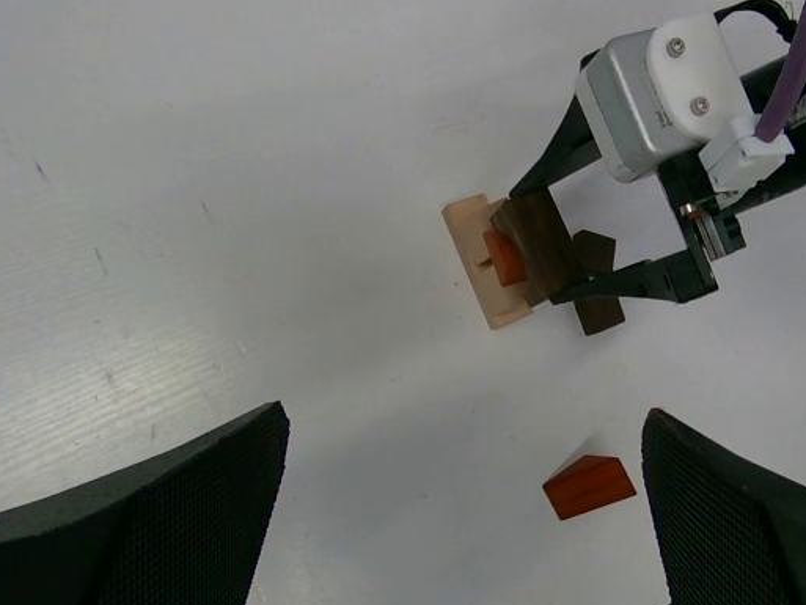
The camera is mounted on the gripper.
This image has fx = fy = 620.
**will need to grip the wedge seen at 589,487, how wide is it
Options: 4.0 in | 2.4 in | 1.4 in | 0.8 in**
1.4 in

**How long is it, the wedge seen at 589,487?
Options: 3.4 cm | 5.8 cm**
5.8 cm

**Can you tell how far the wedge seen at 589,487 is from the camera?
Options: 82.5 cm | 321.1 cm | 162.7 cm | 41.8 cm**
41.8 cm

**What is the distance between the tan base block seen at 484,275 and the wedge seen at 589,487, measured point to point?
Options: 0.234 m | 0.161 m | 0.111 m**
0.161 m

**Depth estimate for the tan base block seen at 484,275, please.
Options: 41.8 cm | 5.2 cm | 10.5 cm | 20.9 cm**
41.8 cm

